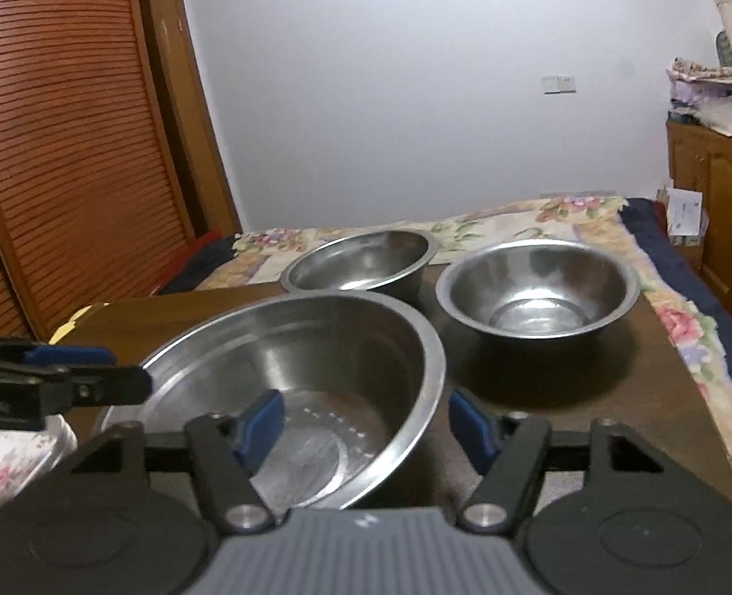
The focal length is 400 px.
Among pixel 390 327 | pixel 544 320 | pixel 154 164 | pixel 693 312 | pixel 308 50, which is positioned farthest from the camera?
pixel 308 50

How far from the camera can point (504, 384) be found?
21.2cm

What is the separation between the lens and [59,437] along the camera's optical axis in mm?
200

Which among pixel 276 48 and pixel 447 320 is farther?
pixel 276 48

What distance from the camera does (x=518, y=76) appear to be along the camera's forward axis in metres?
1.63

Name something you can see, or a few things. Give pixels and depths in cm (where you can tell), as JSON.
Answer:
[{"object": "smaller bowl", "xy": [537, 287], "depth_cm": 27.2}, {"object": "slatted wardrobe", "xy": [48, 133], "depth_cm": 76.6}, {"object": "large bowl", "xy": [306, 359], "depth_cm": 20.4}, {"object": "medium bowl", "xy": [361, 262], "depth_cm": 36.4}, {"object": "floral cloth", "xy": [9, 463]}]

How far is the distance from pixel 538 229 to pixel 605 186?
1.03 m

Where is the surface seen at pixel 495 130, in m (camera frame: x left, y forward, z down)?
(-0.625, 1.790, -0.815)

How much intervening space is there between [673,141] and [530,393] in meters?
2.04

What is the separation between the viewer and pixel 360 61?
5.861ft

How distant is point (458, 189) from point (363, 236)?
1.75m

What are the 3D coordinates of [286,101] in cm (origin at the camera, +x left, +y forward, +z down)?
(42.7, 197.6, -105.5)

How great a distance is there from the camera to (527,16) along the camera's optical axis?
1.46 metres

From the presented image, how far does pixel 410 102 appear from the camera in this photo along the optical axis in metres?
1.83

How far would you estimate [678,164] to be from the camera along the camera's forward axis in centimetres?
145.0

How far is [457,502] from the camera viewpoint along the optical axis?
15.4cm

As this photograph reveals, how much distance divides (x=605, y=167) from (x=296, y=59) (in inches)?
65.85

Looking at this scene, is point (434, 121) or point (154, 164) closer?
point (154, 164)
